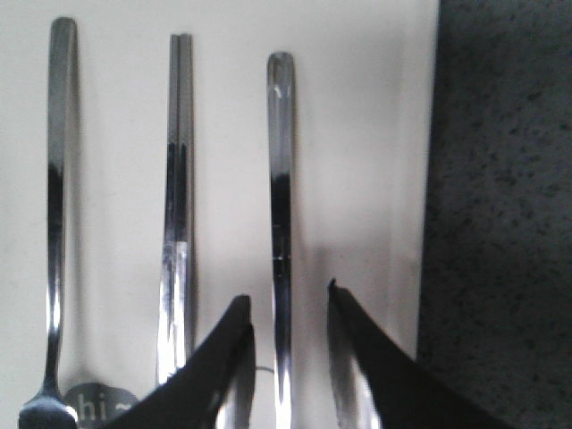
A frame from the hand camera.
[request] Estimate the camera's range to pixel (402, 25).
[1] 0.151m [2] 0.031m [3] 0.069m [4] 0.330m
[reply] 1
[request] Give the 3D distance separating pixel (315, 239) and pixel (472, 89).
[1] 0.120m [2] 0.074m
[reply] 2
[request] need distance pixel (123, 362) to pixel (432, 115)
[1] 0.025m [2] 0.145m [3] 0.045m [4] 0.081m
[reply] 2
